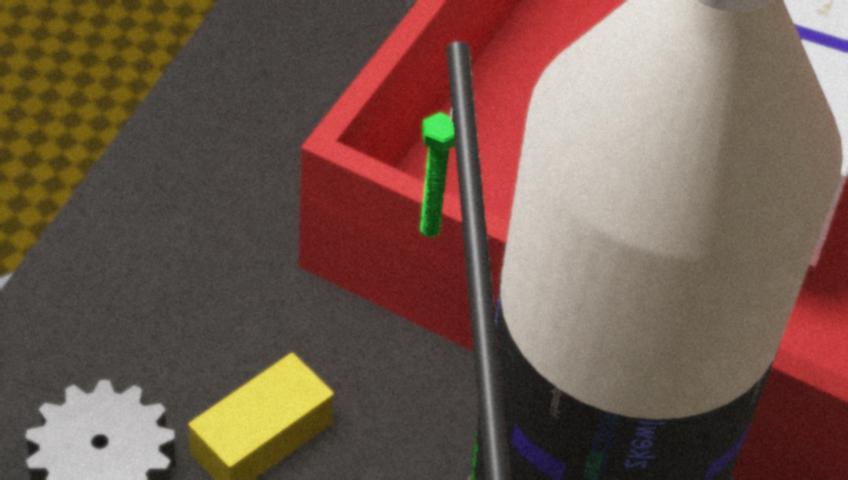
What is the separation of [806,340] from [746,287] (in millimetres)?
267

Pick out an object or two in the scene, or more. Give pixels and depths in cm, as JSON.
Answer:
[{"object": "gear", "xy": [101, 438], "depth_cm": 71.3}]

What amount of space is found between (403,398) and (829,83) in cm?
20.4

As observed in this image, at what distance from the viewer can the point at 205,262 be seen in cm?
78.7

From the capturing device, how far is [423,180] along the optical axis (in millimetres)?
818

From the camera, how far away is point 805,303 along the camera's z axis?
0.791 m

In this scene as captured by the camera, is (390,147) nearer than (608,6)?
Yes

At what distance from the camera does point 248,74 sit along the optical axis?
852 mm

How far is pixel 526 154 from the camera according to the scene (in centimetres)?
53.6

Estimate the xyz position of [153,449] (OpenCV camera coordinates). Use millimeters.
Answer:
(-99, 77, 707)

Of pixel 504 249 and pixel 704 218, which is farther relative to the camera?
pixel 504 249

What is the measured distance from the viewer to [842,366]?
0.772m

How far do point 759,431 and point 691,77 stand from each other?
25.6cm

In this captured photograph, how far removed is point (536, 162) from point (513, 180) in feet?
0.971

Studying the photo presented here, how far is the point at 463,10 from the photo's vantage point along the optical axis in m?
0.812

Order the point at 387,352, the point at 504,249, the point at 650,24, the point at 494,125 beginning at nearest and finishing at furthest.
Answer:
the point at 650,24, the point at 504,249, the point at 387,352, the point at 494,125

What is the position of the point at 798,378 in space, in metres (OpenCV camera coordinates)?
(0.132, 0.049, 0.679)

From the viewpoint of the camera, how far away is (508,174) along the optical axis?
823 millimetres
